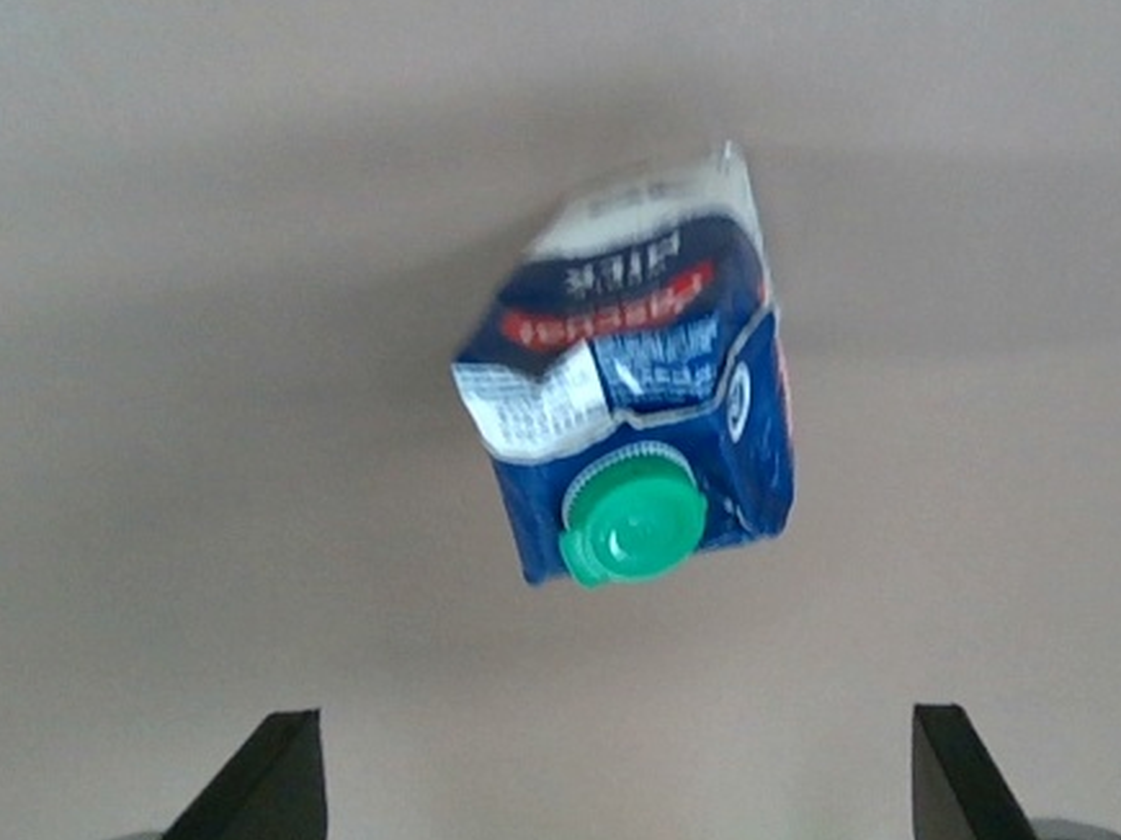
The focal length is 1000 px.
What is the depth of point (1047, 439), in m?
0.441
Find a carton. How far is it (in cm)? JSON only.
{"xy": [632, 400], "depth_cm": 22.2}
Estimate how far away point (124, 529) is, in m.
0.461
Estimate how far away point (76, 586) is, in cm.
47.2
